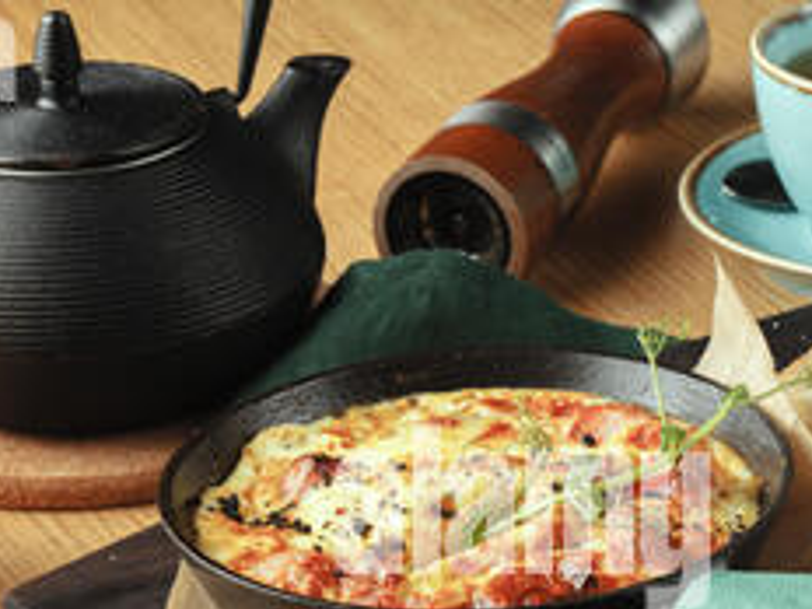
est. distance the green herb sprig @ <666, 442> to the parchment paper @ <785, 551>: 5.2 centimetres
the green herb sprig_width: 4.2 centimetres
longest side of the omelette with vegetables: 16.4 centimetres
